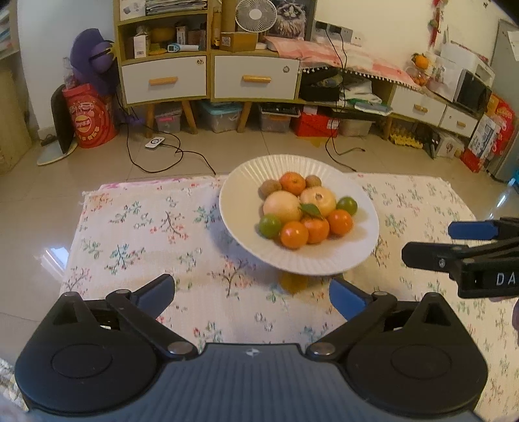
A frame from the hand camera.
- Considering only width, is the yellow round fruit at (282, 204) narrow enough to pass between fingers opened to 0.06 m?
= Yep.
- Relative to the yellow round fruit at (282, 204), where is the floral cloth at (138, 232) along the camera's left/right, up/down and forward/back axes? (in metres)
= left by 0.186, down by 0.035, forward by 0.003
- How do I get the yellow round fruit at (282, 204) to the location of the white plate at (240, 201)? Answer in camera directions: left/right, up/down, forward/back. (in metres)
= left by 0.051, up by 0.005, forward by 0.019
